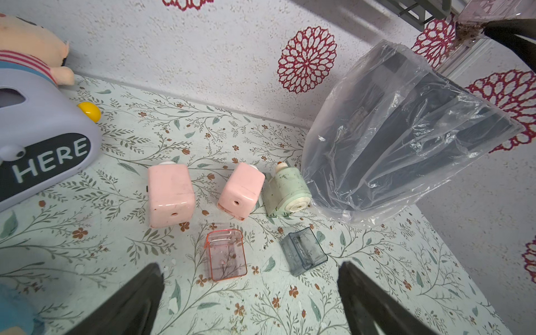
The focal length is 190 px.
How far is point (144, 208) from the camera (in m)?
0.285
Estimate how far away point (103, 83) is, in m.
0.404
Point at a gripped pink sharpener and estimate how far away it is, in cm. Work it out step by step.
Location: (239, 198)
Opposite edges: (230, 214), (255, 167)
Apparent size = sqrt((255 - 230)^2 + (214 - 167)^2) = 53 px
Real size: about 8.0 cm
Depth = focal length * real size / apparent size = 190 * 8.0 / 53 = 28.7 cm
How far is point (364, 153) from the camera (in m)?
0.303
